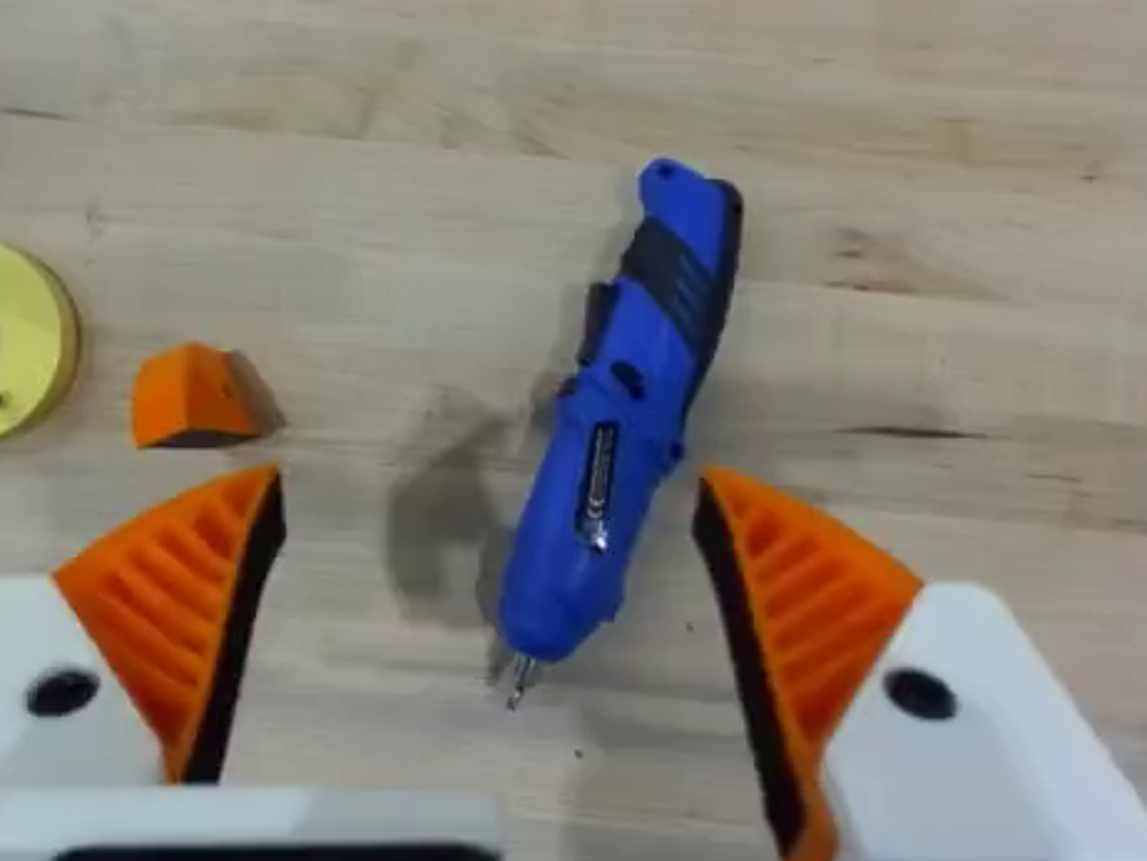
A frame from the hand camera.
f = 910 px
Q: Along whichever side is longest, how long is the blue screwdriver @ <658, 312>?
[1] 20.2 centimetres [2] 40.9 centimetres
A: [1] 20.2 centimetres
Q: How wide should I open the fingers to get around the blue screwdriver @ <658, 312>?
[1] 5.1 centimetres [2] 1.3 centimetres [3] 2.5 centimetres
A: [1] 5.1 centimetres
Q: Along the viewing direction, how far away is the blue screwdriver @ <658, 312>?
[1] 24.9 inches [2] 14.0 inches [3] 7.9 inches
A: [2] 14.0 inches
